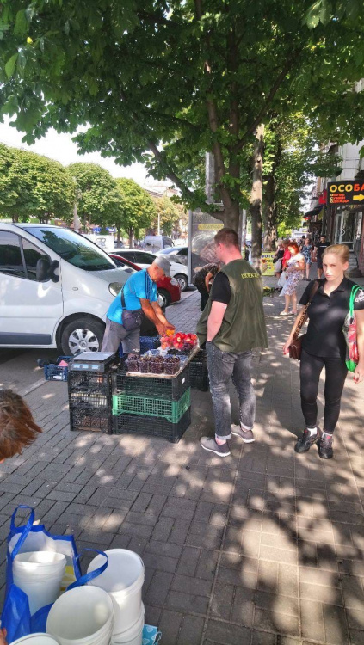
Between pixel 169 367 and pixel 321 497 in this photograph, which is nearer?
pixel 321 497

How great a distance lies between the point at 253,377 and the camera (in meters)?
6.43

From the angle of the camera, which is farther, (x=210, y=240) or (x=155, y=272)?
(x=210, y=240)

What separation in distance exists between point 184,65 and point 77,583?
6.49m

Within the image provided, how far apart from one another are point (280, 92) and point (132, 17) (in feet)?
10.7

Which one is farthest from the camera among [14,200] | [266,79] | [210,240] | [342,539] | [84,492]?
[14,200]

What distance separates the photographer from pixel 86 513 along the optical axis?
132 inches

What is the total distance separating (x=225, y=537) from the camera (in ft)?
10.1

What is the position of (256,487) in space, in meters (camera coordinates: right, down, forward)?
(0.64, 1.41, 3.67)

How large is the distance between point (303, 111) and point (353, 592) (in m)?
7.35

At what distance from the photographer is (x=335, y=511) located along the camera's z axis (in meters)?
3.35

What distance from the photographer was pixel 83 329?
677cm

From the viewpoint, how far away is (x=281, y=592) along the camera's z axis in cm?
263

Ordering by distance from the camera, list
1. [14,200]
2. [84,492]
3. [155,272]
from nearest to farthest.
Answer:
1. [84,492]
2. [155,272]
3. [14,200]

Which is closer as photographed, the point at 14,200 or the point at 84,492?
the point at 84,492

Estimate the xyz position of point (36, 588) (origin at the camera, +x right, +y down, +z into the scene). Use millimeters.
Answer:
(-701, 1284, 2062)

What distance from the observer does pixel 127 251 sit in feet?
47.9

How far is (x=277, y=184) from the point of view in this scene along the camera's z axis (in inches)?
1072

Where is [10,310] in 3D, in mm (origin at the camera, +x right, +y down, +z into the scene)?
(-2728, -185, 6816)

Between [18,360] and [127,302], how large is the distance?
130 inches

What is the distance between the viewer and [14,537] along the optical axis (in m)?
2.31

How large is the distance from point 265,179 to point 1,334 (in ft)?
62.6

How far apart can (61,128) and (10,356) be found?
13.2 ft
